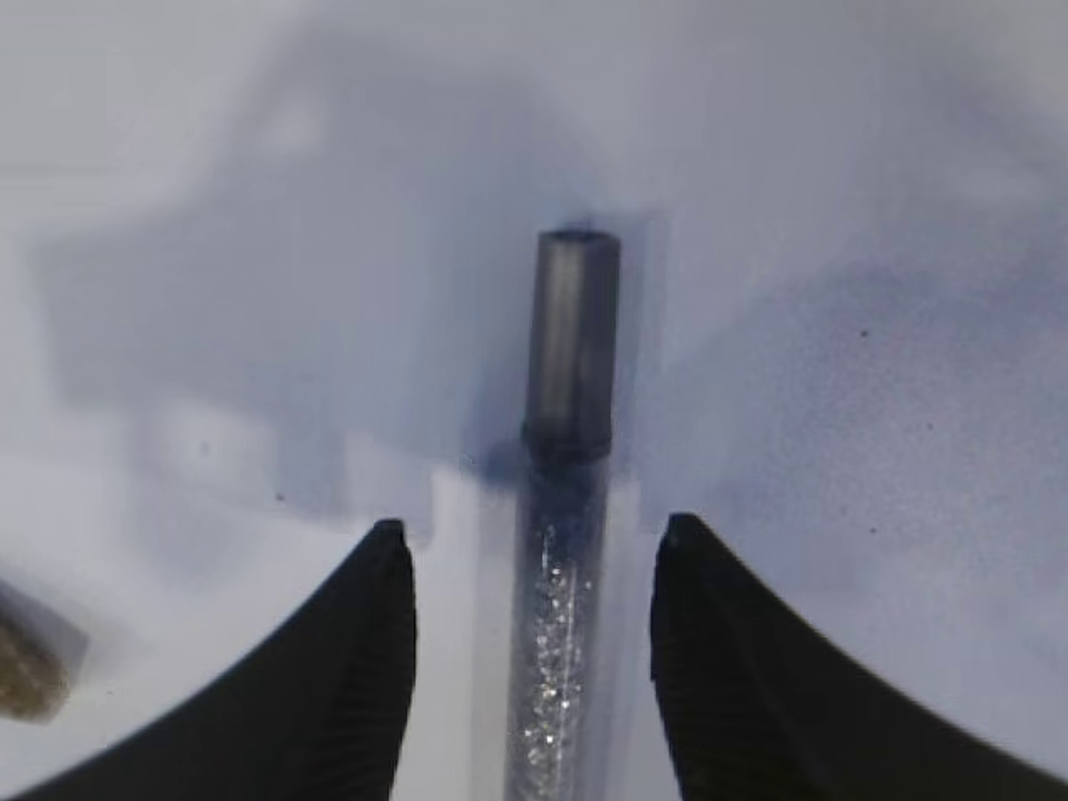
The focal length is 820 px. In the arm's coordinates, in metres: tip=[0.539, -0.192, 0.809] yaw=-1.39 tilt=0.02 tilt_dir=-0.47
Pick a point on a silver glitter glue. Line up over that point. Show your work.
Silver glitter glue: at (564, 501)
Going straight down, the gripper lands at: (528, 526)
Gap right in the image ≈ 0.006 m
Gap up in the image ≈ 0.004 m
Image right, in the arm's axes = (cos(yaw), sin(yaw)) = (cos(-1.39), sin(-1.39)) = (0.180, -0.984)
Image up, in the arm's axes = (-sin(yaw), cos(yaw)) = (0.984, 0.180)
Move = gap right × image right + gap up × image up = 0.006 × (0.180, -0.984) + 0.004 × (0.984, 0.180) = (0.005, -0.005) m
Target = tip + move = (0.539, -0.192) + (0.005, -0.005) = (0.544, -0.197) m
Distance to move = √(0.005² + (-0.005)²) = 0.007 m
Already lined up (within 0.02 m)? 0.007 < 0.02, so yes
